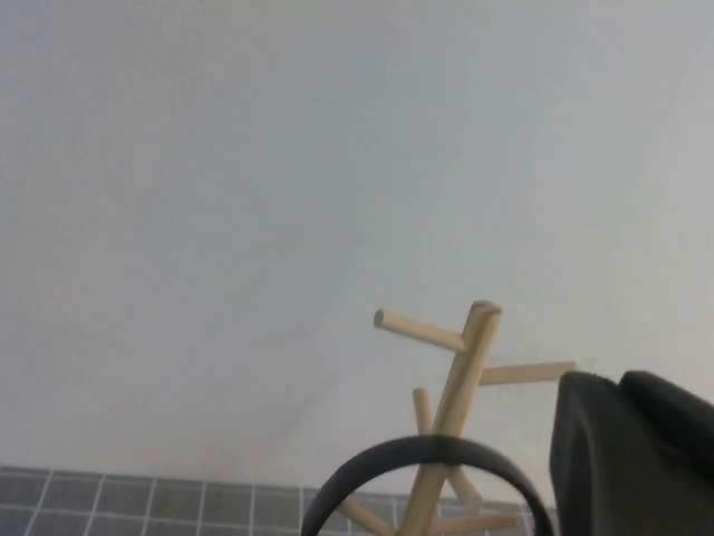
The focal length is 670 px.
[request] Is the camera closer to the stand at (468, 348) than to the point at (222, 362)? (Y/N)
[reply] Y.
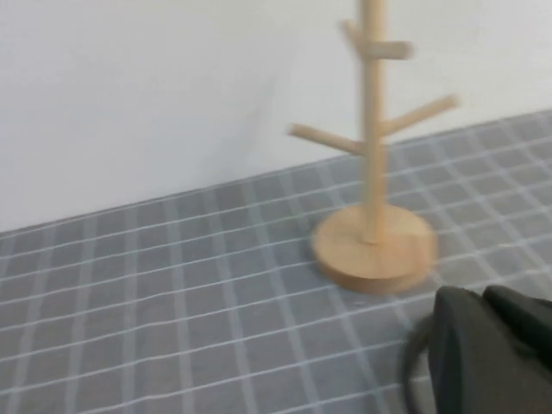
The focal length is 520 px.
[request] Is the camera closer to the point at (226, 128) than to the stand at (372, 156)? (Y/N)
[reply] N.
